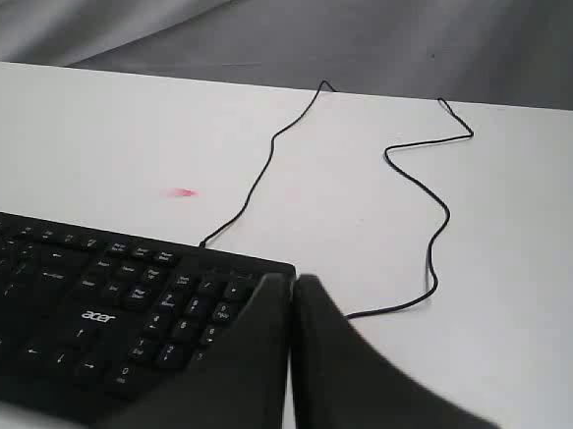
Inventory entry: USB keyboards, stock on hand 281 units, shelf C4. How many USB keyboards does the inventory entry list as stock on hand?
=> 281 units
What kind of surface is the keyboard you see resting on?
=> A white tabletop
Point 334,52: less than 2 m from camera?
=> Yes.
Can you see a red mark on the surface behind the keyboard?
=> Yes, there is a small red mark behind the keyboard.
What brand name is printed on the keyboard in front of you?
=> acer
